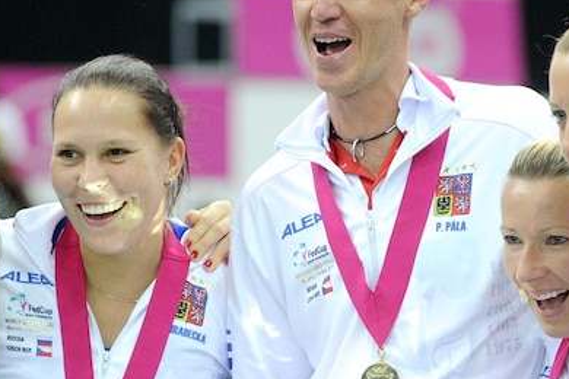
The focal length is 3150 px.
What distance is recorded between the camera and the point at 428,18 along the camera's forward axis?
893 inches

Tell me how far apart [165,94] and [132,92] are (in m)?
0.18

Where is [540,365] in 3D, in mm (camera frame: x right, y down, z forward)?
(555, 381, 6829)

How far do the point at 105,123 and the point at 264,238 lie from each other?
60 cm

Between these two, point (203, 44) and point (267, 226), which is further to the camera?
point (203, 44)

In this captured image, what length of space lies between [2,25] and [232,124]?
9274mm

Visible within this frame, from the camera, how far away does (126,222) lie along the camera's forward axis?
6.75 m

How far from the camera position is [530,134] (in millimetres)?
6978

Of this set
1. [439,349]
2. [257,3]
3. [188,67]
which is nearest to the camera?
[439,349]

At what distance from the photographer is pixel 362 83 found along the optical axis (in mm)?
7090

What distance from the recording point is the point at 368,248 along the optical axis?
6.89 meters

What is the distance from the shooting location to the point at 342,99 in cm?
725

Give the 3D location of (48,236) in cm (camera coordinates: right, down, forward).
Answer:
(-53, 11, 705)

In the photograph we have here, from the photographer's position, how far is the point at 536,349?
6818 mm

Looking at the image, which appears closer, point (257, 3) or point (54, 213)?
point (54, 213)

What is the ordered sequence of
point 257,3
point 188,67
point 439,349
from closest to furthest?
1. point 439,349
2. point 257,3
3. point 188,67

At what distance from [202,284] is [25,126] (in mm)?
16719

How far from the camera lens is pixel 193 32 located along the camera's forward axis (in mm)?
30874

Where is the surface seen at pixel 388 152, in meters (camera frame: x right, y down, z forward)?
(0.24, -0.08, 7.15)

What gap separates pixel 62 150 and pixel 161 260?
0.39m

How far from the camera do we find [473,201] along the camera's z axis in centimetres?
686

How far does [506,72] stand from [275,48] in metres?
2.51

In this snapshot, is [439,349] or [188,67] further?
[188,67]
